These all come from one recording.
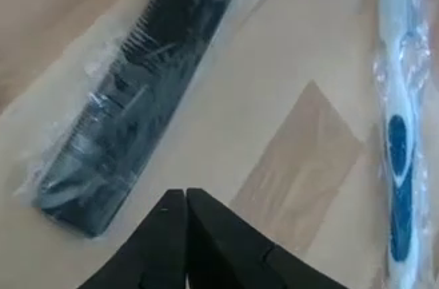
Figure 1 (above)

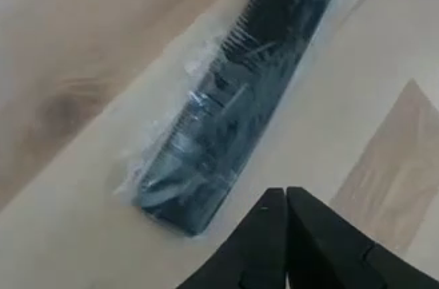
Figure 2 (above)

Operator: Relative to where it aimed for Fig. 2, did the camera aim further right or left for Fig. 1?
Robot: right
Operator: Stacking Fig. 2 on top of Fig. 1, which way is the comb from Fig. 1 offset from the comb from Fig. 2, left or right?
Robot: left
